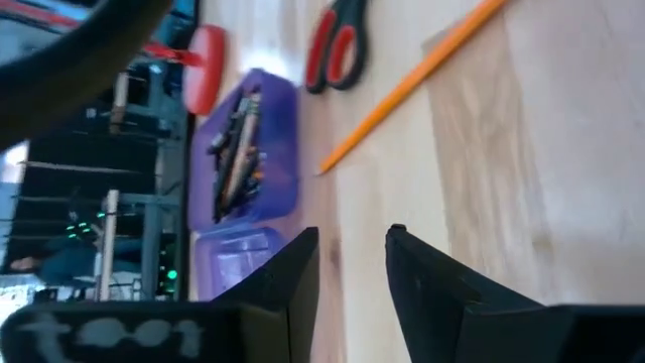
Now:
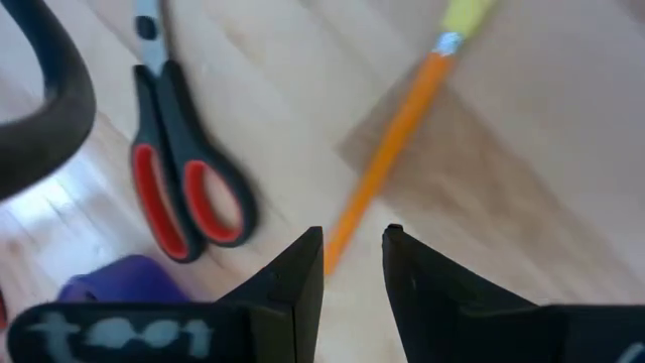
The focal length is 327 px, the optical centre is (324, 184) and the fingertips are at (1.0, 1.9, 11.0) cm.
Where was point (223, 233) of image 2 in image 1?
[337, 78]
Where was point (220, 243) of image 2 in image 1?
[333, 85]
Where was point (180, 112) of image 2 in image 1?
out of view
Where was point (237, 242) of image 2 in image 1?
[342, 87]
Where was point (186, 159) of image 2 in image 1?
[346, 24]
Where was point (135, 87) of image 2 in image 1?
out of view
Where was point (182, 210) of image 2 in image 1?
[326, 58]
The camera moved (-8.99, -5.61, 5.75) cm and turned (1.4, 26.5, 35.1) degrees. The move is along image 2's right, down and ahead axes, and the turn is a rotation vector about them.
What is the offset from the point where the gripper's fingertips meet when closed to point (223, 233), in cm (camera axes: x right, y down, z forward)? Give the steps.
Match in image 1: (337, 78)
Lens distortion: small
With the camera's turn undone = (337, 78) rotated by (-1.4, -26.5, -35.1) degrees = (114, 135)
Disparity in x = 114 - 223 = -109 px
Pixels from centre = 114 - 324 = -210 px
Depth = (focal length * move right - pixels from centre * move ahead) / disparity = (327 * (-8.99) - (-210) * 5.75) / (-109) = (-2939.73 - (-1207.5)) / (-109) = -1732.23 / (-109) = 15.9 cm
Right of the camera = (x - centre x) * depth / focal length = (223 - 324) * 15.9 / 327 = -4.9 cm
Down from the camera = (y - centre y) * depth / focal length = (233 - 184) * 15.9 / 327 = 2.4 cm
From the fingertips = (right, down, depth) - fingertips = (-4.9, 2.4, 15.9) - (1.0, 1.9, 11.0) = (-5.9, 0.5, 4.9) cm
Would closing now pinch that exact spot? no
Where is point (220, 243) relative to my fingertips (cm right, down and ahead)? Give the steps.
Match in image 1: (333, 85)
Lens distortion: small
With the camera's turn undone = (333, 85) rotated by (-1.4, -26.5, -35.1) degrees = (115, 144)
Disparity in x = 115 - 220 = -105 px
Pixels from centre = 115 - 324 = -209 px
Depth = (focal length * move right - pixels from centre * move ahead) / disparity = (327 * (-8.99) - (-209) * 5.75) / (-105) = (-2939.73 - (-1201.75)) / (-105) = -1737.98 / (-105) = 16.6 cm
Right of the camera = (x - centre x) * depth / focal length = (220 - 324) * 16.6 / 327 = -5.3 cm
Down from the camera = (y - centre y) * depth / focal length = (243 - 184) * 16.6 / 327 = 3.0 cm
From the fingertips = (right, down, depth) - fingertips = (-5.3, 3.0, 16.6) - (1.0, 1.9, 11.0) = (-6.3, 1.1, 5.6) cm
Would closing now pinch that exact spot? no
